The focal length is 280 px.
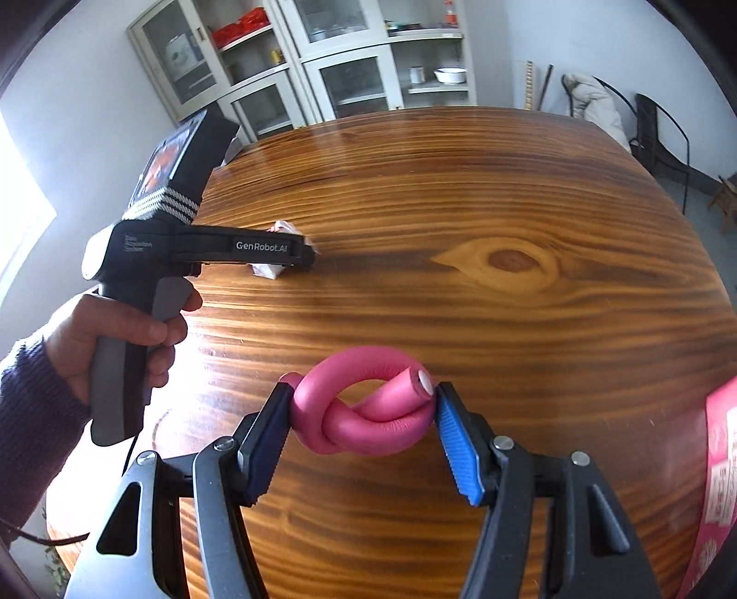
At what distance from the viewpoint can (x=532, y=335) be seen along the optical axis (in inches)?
6.62

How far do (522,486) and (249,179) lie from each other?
0.519 meters

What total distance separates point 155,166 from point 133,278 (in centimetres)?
9.0

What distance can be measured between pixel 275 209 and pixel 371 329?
8.93 inches

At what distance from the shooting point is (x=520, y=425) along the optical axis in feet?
0.459

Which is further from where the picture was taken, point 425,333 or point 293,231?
point 293,231

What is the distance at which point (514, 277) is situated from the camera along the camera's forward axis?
7.72 inches

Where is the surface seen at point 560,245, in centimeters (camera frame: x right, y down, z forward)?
(17.6, -6.2, 20.1)

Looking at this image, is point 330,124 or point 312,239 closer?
point 312,239

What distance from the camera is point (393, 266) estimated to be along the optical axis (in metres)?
0.230

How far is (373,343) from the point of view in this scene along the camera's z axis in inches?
7.68

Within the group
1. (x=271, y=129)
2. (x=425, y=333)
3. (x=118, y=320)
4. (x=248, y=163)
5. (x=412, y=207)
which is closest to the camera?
(x=118, y=320)

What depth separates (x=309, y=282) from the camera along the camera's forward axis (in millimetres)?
241

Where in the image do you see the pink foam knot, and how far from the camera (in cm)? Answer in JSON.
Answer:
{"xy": [364, 410], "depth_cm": 10.7}

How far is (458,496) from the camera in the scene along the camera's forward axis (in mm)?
128

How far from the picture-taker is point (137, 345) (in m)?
0.125

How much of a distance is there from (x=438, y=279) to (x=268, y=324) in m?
0.141

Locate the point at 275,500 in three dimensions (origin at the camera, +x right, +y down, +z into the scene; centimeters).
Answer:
(-5.5, 11.8, 14.7)
